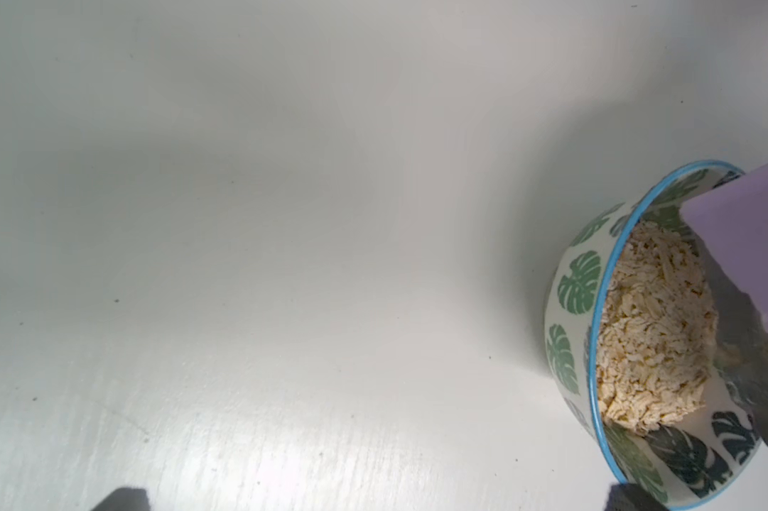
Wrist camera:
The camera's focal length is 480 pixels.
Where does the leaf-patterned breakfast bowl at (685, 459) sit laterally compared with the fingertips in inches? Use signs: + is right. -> +5.0
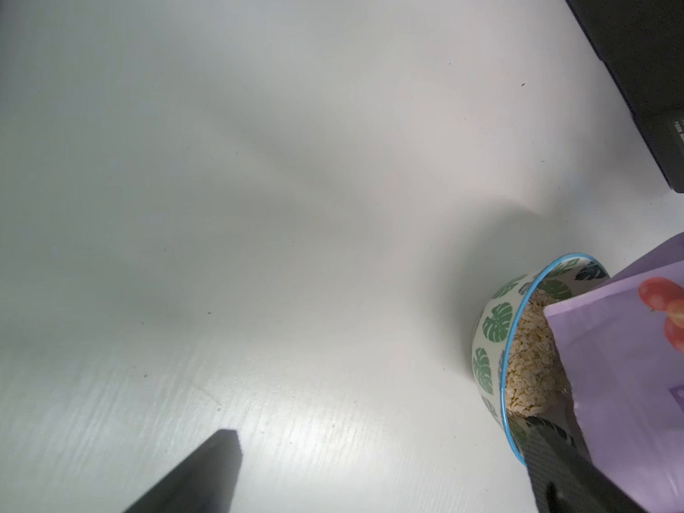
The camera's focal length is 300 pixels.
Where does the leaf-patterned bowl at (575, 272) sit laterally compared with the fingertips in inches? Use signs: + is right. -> +4.8
